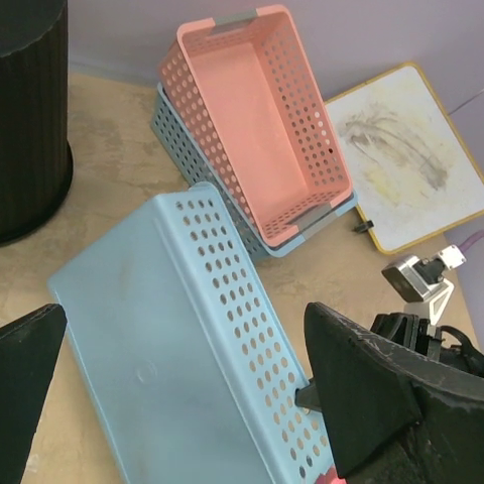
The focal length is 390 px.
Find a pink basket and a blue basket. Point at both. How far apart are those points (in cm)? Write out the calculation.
Pink basket: pixel (236, 75), depth ≈ 60.7 cm
Blue basket: pixel (192, 370), depth ≈ 31.4 cm
Offset in the image plane ≈ 36.9 cm
Depth offset = 60.7 - 31.4 = 29.3 cm
Total distance = √(offset in the image plane² + depth offset²) = √(36.9² + 29.3²) = 47.1 cm
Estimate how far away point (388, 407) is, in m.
0.082
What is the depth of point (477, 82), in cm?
76.5
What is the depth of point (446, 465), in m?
0.063
